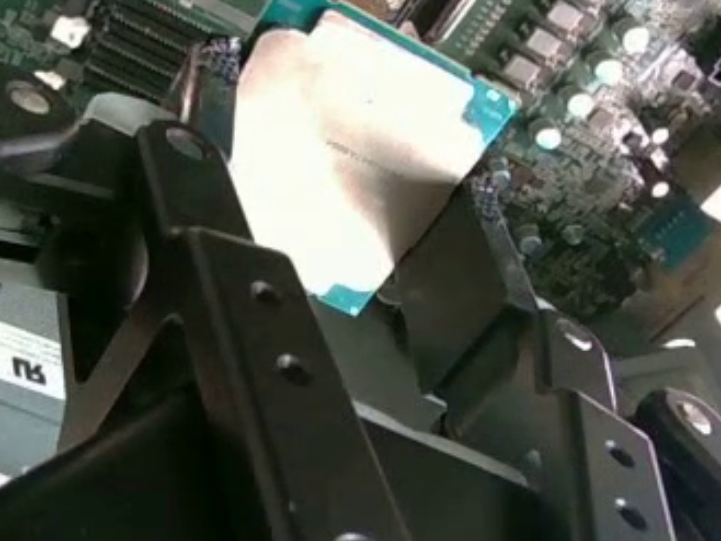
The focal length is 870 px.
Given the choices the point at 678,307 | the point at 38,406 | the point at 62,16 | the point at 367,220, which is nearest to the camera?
the point at 367,220

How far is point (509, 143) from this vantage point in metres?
0.297

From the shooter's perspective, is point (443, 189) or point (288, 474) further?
point (443, 189)

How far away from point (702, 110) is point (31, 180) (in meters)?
0.251

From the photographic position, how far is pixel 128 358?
9.5 cm

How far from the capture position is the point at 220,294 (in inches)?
3.27

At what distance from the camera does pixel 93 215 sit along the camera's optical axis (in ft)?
0.341

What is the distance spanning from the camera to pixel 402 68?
0.141m

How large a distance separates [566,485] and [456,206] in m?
0.070

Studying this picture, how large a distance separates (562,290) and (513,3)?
0.120 m

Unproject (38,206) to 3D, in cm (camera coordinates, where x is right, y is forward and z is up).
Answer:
(-3.8, 10.0, 0.8)

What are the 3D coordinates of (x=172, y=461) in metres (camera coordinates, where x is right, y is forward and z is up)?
(-0.016, 0.072, -0.016)

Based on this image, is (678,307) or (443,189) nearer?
(443,189)

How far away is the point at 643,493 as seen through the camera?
0.094 metres

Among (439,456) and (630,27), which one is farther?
(630,27)

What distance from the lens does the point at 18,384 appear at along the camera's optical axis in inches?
7.66

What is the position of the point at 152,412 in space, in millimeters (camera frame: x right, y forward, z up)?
(-19, 77, -13)

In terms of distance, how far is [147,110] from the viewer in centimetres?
12.3

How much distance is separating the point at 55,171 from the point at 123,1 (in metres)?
0.171

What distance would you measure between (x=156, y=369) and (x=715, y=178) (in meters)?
0.238

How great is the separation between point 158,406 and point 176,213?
0.026 m

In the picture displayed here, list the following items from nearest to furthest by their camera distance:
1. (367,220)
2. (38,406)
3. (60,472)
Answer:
(60,472), (367,220), (38,406)

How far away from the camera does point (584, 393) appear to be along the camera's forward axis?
0.369 ft
